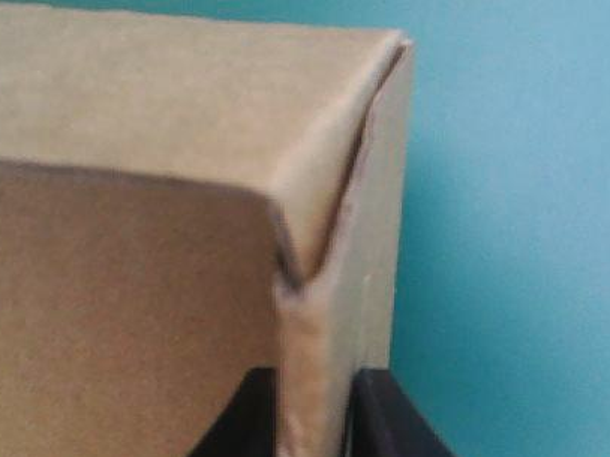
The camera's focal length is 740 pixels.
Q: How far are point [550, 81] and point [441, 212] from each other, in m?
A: Point [550, 81] and point [441, 212] are 0.051 m apart.
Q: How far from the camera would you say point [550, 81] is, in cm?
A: Point [550, 81] appears at a camera distance of 22.4 cm.
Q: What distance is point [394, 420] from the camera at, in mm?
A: Measured from the camera, point [394, 420] is 99 mm away.
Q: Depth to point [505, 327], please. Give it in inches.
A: Point [505, 327] sits 8.7 in from the camera.
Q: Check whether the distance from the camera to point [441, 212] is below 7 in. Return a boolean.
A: false
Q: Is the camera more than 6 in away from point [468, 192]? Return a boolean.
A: true
